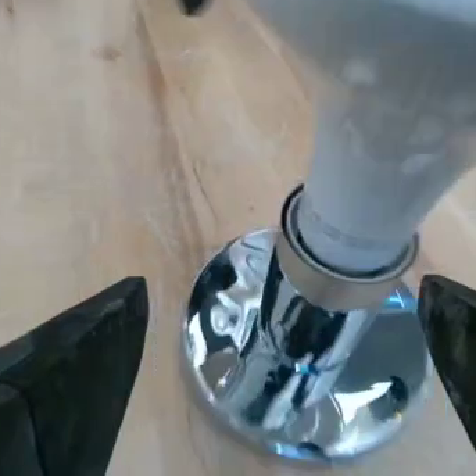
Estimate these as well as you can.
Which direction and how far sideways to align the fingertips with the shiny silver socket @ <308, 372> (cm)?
Around 1.1 cm right.
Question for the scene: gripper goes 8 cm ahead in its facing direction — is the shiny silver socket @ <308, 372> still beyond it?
No.
